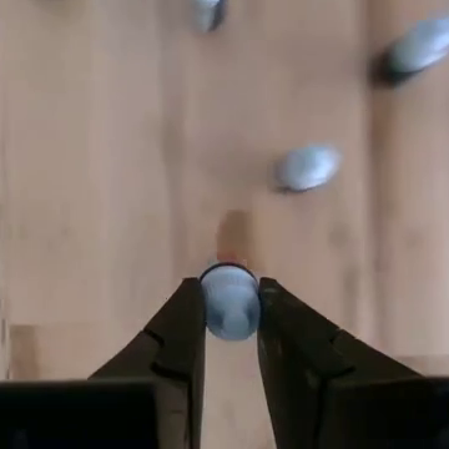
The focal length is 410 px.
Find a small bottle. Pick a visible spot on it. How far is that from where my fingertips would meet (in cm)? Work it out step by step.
Where the fingertips would meet: at (233, 294), depth: about 10.9 cm
Small bottle: at (420, 49), depth: about 16.2 cm
Forward = object depth - fingertip depth = 16.2 - 10.9 = 5.3 cm
Right of the fingertips: about 8.1 cm
Down from the fingertips: about -9.0 cm
Straight-line distance = sqrt(forward^2 + right^2 + down^2) = sqrt(5.3^2 + 8.1^2 + (-9.0)^2) = 13.2 cm
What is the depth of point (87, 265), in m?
0.20
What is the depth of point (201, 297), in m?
0.09
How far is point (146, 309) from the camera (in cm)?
19.6
